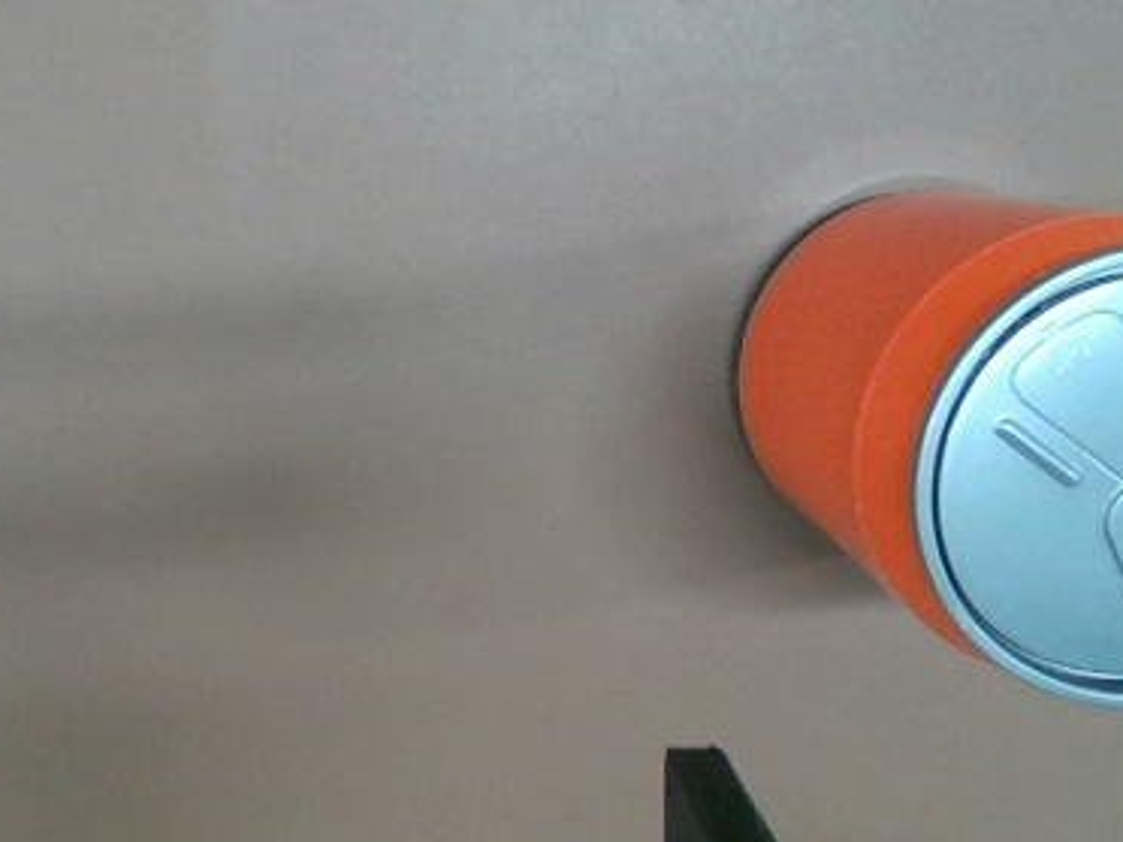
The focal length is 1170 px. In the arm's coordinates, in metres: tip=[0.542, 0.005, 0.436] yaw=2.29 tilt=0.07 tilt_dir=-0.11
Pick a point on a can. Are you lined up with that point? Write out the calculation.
Can: pixel (1067, 421)
Going straight down, the gripper lands at: (411, 321)
Gap right in the picture ≈ 0.228 m
Gap up in the picture ≈ -0.007 m
Picture right, in the arm's axes = (cos(yaw), sin(yaw)) = (cos(2.29), sin(2.29)) = (-0.659, 0.752)
Picture up, in the arm's axes = (-sin(yaw), cos(yaw)) = (-0.752, -0.659)
Move = gap right × picture right + gap up × picture up = 0.228 × (-0.659, 0.752) + (-0.007) × (-0.752, -0.659) = (-0.145, 0.176) m
Target = tip + move = (0.542, 0.005) + (-0.145, 0.176) = (0.397, 0.181) m
Distance to move = √((-0.145)² + 0.176²) = 0.228 m
Lined up (within 0.02 m)? 0.228 ≥ 0.02, so no
